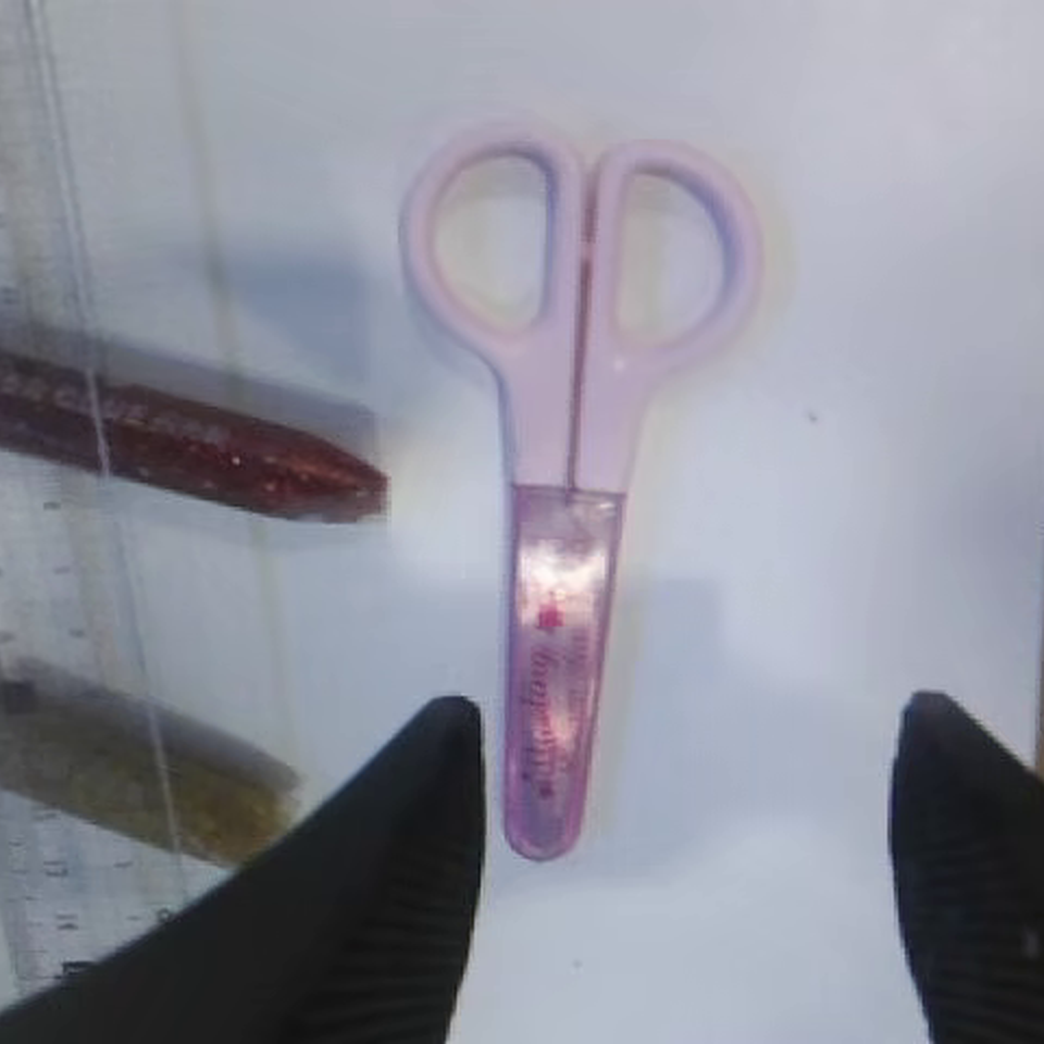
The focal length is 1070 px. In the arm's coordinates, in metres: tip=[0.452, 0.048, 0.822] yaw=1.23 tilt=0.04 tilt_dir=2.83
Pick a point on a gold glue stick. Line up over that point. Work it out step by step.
Gold glue stick: pixel (127, 762)
Where the gripper would land: (686, 557)
Error right in the picture ≈ -0.091 m
Error up in the picture ≈ -0.029 m
Picture right, in the arm's axes = (cos(yaw), sin(yaw)) = (cos(1.23), sin(1.23)) = (0.334, 0.942)
Picture up, in the arm's axes = (-sin(yaw), cos(yaw)) = (-0.942, 0.334)
Move = error right × picture right + error up × picture up = -0.091 × (0.334, 0.942) + (-0.029) × (-0.942, 0.334) = (-0.003, -0.095) m
New position = tip + move = (0.452, 0.048) + (-0.003, -0.095) = (0.449, -0.047) m
Length of the move = √((-0.003)² + (-0.095)²) = 0.095 m
Lined up before moving (within 0.02 m)? 0.095 ≥ 0.02, so no
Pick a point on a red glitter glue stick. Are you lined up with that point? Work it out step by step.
Red glitter glue stick: pixel (183, 427)
Where the gripper would land: (686, 557)
Error right in the picture ≈ -0.074 m
Error up in the picture ≈ 0.027 m
Picture right, in the arm's axes = (cos(yaw), sin(yaw)) = (cos(1.23), sin(1.23)) = (0.334, 0.942)
Picture up, in the arm's axes = (-sin(yaw), cos(yaw)) = (-0.942, 0.334)
Move = error right × picture right + error up × picture up = -0.074 × (0.334, 0.942) + 0.027 × (-0.942, 0.334) = (-0.050, -0.061) m
New position = tip + move = (0.452, 0.048) + (-0.050, -0.061) = (0.402, -0.013) m
Length of the move = √((-0.050)² + (-0.061)²) = 0.079 m
Lined up (within 0.02 m)? 0.079 ≥ 0.02, so no
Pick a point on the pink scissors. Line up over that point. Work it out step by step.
Pink scissors: pixel (568, 568)
Where the gripper would land: (686, 557)
Error right in the picture ≈ -0.020 m
Error up in the picture ≈ 0.002 m
Picture right, in the arm's axes = (cos(yaw), sin(yaw)) = (cos(1.23), sin(1.23)) = (0.334, 0.942)
Picture up, in the arm's axes = (-sin(yaw), cos(yaw)) = (-0.942, 0.334)
Move = error right × picture right + error up × picture up = -0.020 × (0.334, 0.942) + 0.002 × (-0.942, 0.334) = (-0.009, -0.018) m
New position = tip + move = (0.452, 0.048) + (-0.009, -0.018) = (0.443, 0.030) m
Length of the move = √((-0.009)² + (-0.018)²) = 0.02012 m
Lined up before moving (within 0.02 m)? 0.02012 ≥ 0.02, so no
